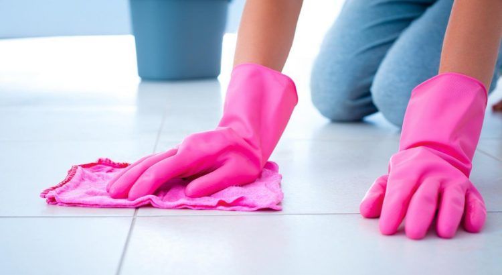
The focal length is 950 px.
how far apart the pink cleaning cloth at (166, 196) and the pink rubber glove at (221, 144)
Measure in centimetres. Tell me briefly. approx 8.7 cm
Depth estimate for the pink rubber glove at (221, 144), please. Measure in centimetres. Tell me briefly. It's 109.8 cm away.
